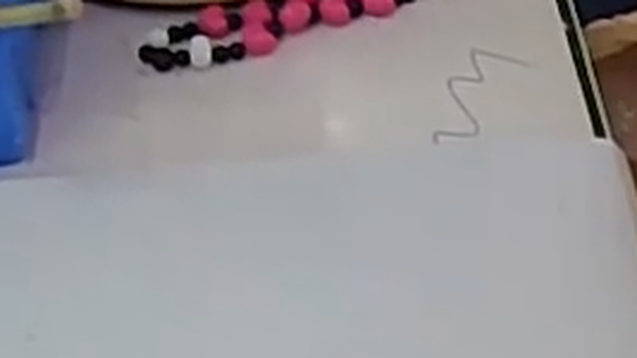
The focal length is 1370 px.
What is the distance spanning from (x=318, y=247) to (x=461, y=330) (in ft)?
0.160

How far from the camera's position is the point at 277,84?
430mm

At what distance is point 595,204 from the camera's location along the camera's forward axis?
0.383m

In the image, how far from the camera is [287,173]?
0.400 meters

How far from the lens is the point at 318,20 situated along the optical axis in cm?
45.3

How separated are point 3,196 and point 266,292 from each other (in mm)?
89

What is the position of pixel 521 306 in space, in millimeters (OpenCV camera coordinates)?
(54, 34, 362)

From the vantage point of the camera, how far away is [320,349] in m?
0.355

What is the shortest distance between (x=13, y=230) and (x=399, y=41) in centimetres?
13.7

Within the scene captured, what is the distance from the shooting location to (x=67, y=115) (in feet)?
1.419

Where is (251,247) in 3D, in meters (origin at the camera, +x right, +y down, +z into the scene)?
(-0.018, 0.019, 0.381)

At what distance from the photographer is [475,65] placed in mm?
431

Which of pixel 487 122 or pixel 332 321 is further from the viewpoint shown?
pixel 487 122

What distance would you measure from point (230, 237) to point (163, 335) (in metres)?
0.038

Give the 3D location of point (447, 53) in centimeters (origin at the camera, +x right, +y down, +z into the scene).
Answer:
(4.1, -4.0, 43.6)

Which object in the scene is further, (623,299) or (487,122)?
(487,122)

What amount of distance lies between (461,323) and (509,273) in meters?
0.023

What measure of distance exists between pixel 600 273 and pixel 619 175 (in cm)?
3.9

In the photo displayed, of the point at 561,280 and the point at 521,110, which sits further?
the point at 521,110

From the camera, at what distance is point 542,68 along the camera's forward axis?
428 millimetres

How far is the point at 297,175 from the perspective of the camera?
399 mm
